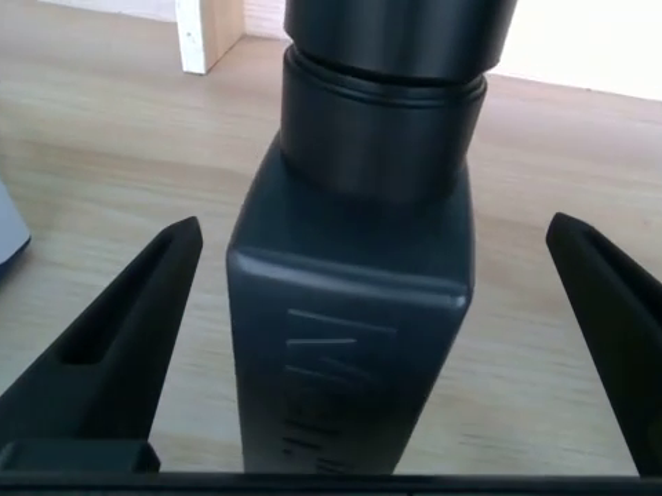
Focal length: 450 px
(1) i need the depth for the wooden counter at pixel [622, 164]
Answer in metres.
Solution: around 0.305 m
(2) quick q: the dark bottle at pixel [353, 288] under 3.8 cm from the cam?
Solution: no
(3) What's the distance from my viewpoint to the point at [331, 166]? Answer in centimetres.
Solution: around 6.4 cm
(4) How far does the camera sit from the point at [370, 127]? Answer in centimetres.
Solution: around 5.9 cm
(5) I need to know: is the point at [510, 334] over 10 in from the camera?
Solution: no
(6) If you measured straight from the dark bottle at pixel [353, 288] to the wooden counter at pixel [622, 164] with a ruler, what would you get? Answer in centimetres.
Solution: around 32.6 cm
